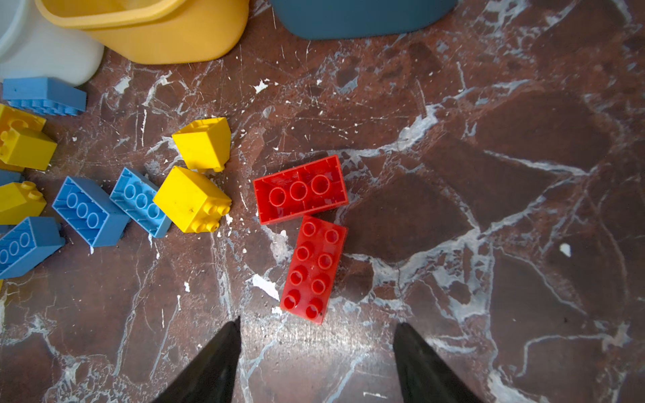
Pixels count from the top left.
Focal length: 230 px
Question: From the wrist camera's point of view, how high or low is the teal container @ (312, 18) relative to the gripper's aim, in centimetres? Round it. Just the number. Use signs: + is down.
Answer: -12

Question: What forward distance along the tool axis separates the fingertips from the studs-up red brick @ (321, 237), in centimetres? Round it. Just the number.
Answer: 7

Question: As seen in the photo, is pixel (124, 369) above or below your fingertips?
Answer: below

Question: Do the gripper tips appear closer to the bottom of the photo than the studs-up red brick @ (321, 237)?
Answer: yes

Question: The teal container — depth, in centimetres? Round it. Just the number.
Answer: 16

